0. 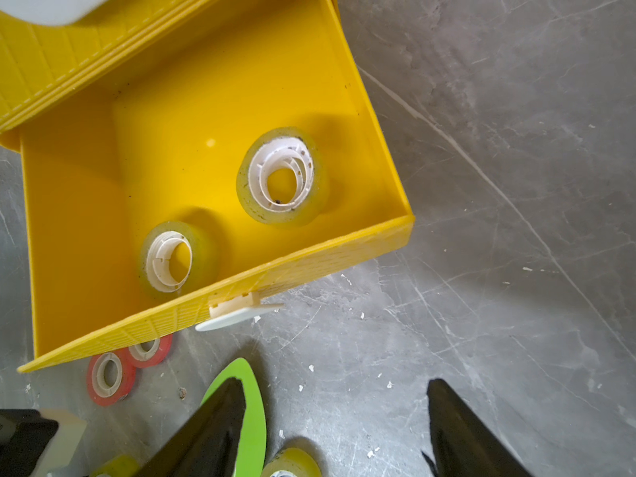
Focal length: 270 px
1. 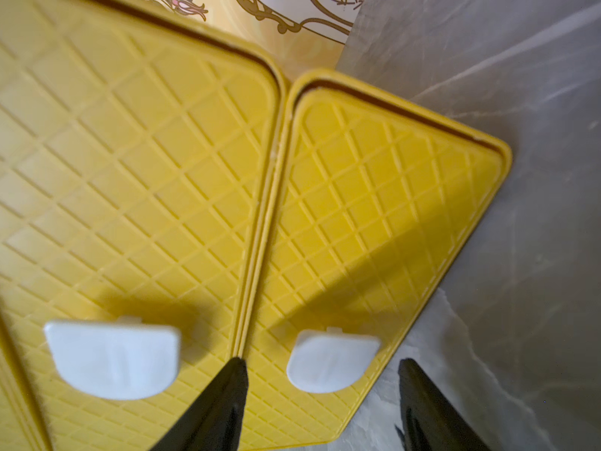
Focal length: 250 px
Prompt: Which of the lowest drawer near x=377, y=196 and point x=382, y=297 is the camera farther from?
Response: point x=382, y=297

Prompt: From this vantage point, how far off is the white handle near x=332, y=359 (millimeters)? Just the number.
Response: 95

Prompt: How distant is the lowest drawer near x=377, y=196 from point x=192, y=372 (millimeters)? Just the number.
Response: 94

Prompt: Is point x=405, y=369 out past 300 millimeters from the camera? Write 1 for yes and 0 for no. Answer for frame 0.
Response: 0

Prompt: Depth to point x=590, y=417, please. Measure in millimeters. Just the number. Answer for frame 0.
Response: 168

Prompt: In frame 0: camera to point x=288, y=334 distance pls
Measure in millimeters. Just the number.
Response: 234

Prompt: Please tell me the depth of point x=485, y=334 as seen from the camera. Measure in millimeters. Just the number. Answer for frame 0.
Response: 192

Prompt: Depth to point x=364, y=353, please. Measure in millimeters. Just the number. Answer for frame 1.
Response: 96

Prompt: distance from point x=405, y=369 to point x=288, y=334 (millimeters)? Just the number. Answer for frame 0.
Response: 99

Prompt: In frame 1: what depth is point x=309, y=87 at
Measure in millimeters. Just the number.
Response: 61

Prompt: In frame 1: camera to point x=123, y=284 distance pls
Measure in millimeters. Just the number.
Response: 80

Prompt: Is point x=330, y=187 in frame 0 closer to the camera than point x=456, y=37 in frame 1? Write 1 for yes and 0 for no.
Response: 0

